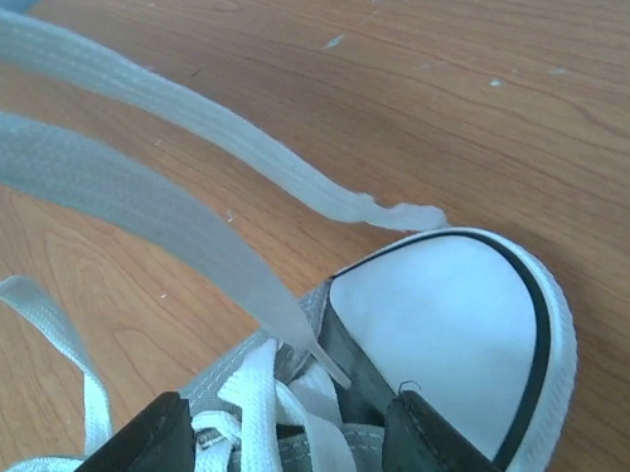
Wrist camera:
Query: depth of the surface at (306, 269)
Result: Close to 8.3 inches.
Query: Does the surface at (275, 42) appear deeper in the image than the surface at (466, 203)? Write 1 for yes and 0 for no.
Result: 1
Query: Can you tell me which is farther away, the surface at (373, 209) or the surface at (549, 370)?
Result: The surface at (373, 209) is the farther one.
Query: Give me the depth of the surface at (468, 135).
Result: Roughly 8.5 inches from the viewpoint.
Query: Distance from camera to the surface at (279, 230): does it exceed 4.6 inches? Write 1 for yes and 0 for no.
Result: 1
Query: Taking depth into account, what's the distance between the surface at (466, 203) and the surface at (306, 269)?
Result: approx 2.8 inches
